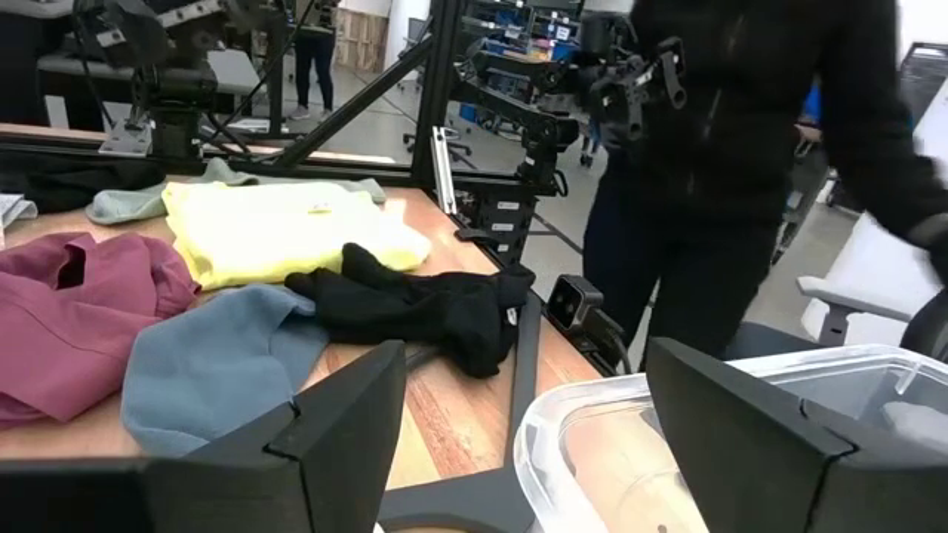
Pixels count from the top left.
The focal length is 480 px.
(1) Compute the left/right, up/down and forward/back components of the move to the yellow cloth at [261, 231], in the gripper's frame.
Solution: Left 23.1 centimetres; down 7.2 centimetres; forward 37.1 centimetres
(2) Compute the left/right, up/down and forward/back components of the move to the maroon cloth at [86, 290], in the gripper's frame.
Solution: Left 27.8 centimetres; down 6.7 centimetres; forward 20.2 centimetres
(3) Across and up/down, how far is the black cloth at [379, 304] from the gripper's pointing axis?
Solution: Left 9.3 centimetres; down 10.7 centimetres
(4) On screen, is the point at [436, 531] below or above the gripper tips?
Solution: Below
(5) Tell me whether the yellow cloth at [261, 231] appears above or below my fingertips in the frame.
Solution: Above
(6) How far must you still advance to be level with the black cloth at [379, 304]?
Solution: 26.9 centimetres
